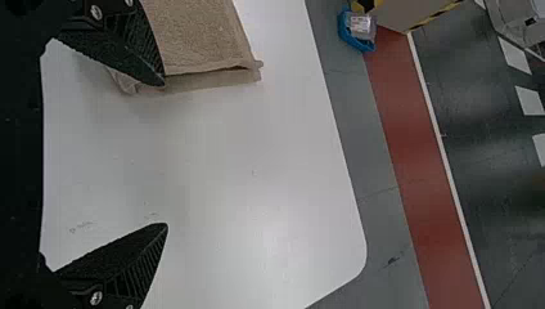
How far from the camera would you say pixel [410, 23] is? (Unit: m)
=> About 2.42 m.
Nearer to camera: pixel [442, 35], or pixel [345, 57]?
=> Pixel [345, 57].
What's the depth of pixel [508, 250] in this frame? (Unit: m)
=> About 2.89 m.
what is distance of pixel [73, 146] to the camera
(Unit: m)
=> About 0.22 m.
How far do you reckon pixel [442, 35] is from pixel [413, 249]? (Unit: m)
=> About 2.68 m.
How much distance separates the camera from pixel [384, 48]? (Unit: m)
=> About 2.31 m.
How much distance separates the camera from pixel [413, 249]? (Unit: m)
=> About 1.88 m.
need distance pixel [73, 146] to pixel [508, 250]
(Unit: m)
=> About 3.86 m.
